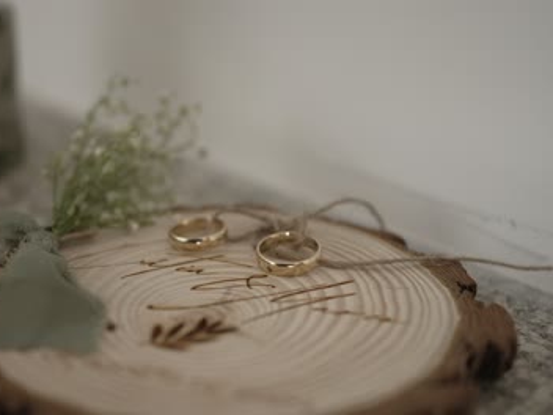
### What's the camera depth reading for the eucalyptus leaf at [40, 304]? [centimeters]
32.9 cm

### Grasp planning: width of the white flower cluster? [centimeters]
4.4 cm

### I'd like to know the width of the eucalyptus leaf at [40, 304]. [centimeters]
3.4 cm

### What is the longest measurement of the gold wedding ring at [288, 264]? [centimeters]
2.1 cm

